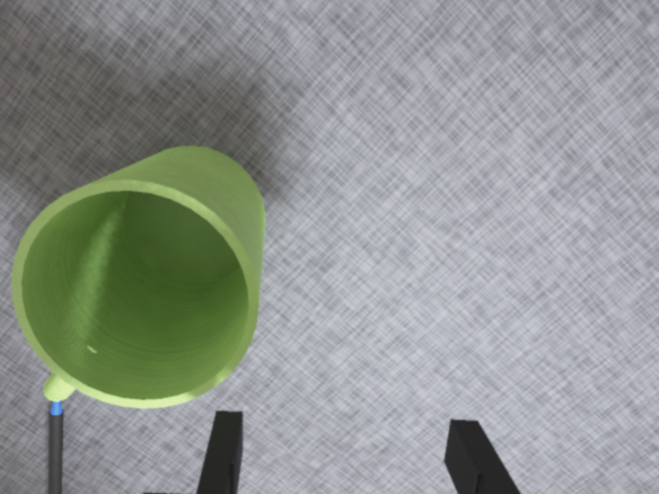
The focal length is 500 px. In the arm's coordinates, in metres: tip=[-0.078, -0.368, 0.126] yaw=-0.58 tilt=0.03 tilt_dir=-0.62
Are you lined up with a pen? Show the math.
Pen: at (55, 461)
Where the gripper would land: (312, 281)
Offset right in the image ≈ -0.147 m
Offset up in the image ≈ -0.114 m
Image right, in the arm's axes = (cos(yaw), sin(yaw)) = (cos(-0.58), sin(-0.58)) = (0.836, -0.548)
Image up, in the arm's axes = (-sin(yaw), cos(yaw)) = (0.548, 0.836)
Move = offset right × image right + offset up × image up = -0.147 × (0.836, -0.548) + (-0.114) × (0.548, 0.836) = (-0.185, -0.015) m
Goal = tip + move = (-0.078, -0.368) + (-0.185, -0.015) = (-0.263, -0.383) m
Length of the move = √((-0.185)² + (-0.015)²) = 0.186 m
Lined up (within 0.02 m)? 0.186 ≥ 0.02, so no
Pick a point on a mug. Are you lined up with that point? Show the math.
Mug: at (145, 280)
Where the gripper would land: (312, 281)
Offset right in the image ≈ -0.084 m
Offset up in the image ≈ 0.006 m
Image right, in the arm's axes = (cos(yaw), sin(yaw)) = (cos(-0.58), sin(-0.58)) = (0.836, -0.548)
Image up, in the arm's axes = (-sin(yaw), cos(yaw)) = (0.548, 0.836)
Move = offset right × image right + offset up × image up = -0.084 × (0.836, -0.548) + 0.006 × (0.548, 0.836) = (-0.067, 0.051) m
Goal = tip + move = (-0.078, -0.368) + (-0.067, 0.051) = (-0.145, -0.317) m
Length of the move = √((-0.067)² + 0.051²) = 0.084 m
Lined up (within 0.02 m)? 0.084 ≥ 0.02, so no
